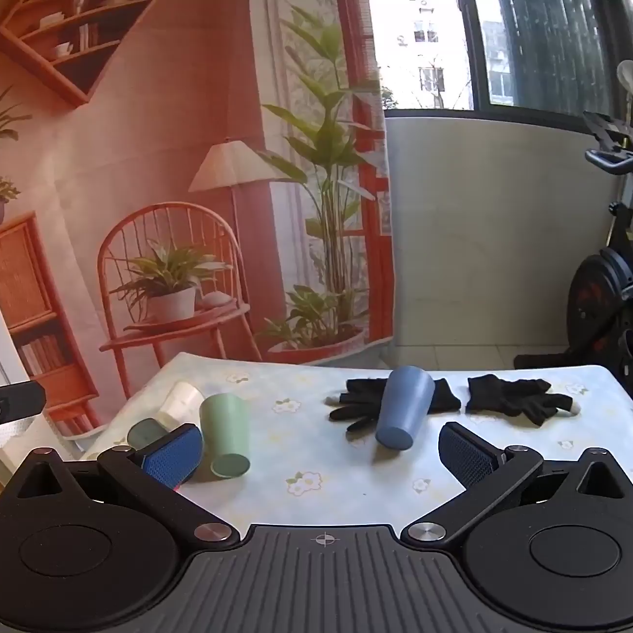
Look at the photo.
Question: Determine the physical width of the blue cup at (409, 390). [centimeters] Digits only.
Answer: 6.3

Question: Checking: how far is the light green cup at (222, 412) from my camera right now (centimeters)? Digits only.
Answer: 46.4

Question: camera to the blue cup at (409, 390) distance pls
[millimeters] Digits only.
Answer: 472

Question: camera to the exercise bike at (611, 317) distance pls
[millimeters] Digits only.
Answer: 894

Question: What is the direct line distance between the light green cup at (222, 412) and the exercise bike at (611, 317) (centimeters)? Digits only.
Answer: 116.3

